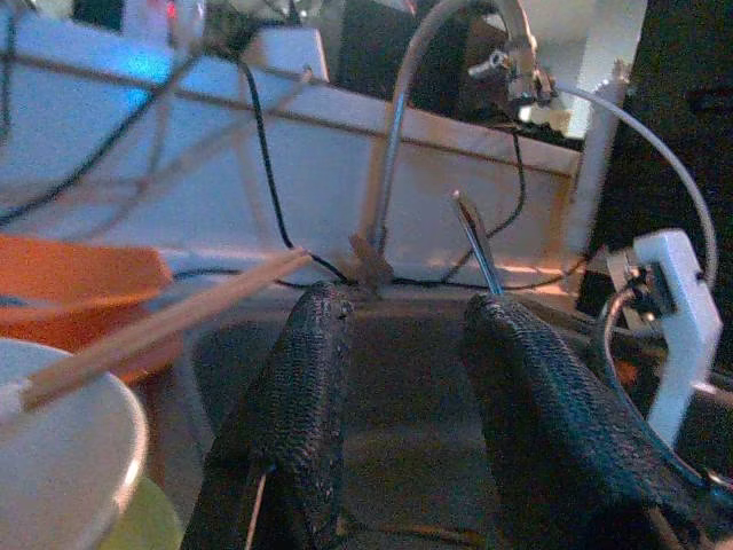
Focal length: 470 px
which is deeper the spot at pixel (506, 313) or the spot at pixel (447, 290)

the spot at pixel (447, 290)

Determine the distance from the spot at pixel (312, 95) to the spot at pixel (226, 256). Don't use digits.

twenty centimetres

How far off is the spot at pixel (268, 434) from whoever took this picture? Don't use digits.

six centimetres

Which of the spot at pixel (312, 95) and the spot at pixel (501, 160) is at the greater distance from the camera?

the spot at pixel (501, 160)

